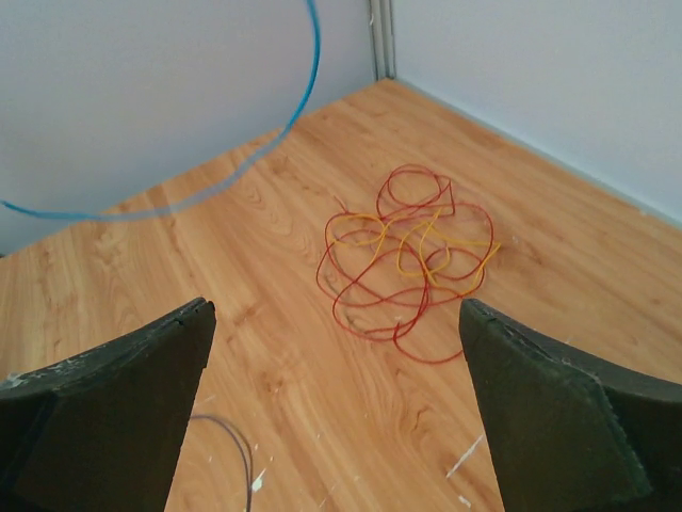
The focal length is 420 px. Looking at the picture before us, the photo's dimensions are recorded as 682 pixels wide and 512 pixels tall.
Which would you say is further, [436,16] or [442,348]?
[436,16]

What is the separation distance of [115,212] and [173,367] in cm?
58.5

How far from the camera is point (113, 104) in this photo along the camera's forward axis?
0.592 m

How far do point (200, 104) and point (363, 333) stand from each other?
46.8 centimetres

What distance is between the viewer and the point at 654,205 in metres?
0.464

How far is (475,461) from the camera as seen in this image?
0.315 m

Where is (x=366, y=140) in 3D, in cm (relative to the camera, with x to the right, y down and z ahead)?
(4.3, -17.2, 63.2)

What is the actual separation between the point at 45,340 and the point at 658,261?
0.661 meters

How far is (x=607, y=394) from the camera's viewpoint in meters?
0.068

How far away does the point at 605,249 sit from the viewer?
0.426 m

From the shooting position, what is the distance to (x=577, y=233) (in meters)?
0.445

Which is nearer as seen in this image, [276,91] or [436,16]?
[436,16]

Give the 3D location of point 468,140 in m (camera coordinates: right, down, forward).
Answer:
(0.186, -0.161, 0.588)

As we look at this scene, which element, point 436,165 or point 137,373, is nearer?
point 137,373

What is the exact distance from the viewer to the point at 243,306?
45.5 centimetres

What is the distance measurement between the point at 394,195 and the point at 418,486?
0.337 meters

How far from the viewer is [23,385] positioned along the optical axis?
0.238 ft

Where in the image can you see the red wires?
(405, 268)
